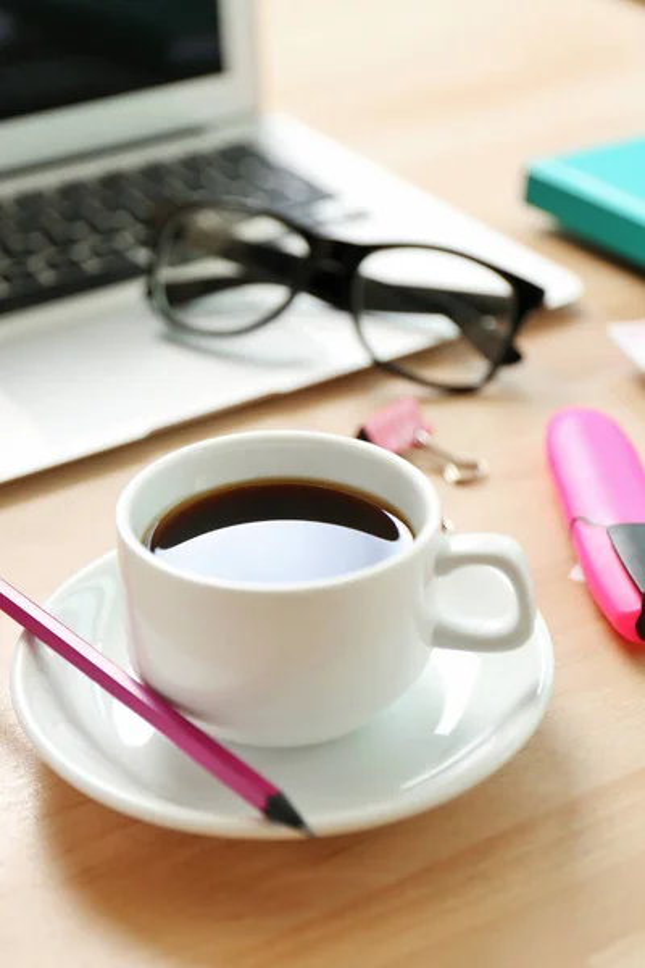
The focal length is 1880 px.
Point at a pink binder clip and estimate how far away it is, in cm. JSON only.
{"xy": [418, 434], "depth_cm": 63.2}
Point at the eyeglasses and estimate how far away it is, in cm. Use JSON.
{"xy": [358, 279], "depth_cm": 69.5}
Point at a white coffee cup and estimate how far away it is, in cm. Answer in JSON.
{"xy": [300, 625], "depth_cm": 45.9}
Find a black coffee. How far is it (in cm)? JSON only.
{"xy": [279, 534], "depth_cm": 50.2}
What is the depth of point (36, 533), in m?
0.58
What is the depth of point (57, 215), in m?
0.74
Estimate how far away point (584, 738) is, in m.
0.51
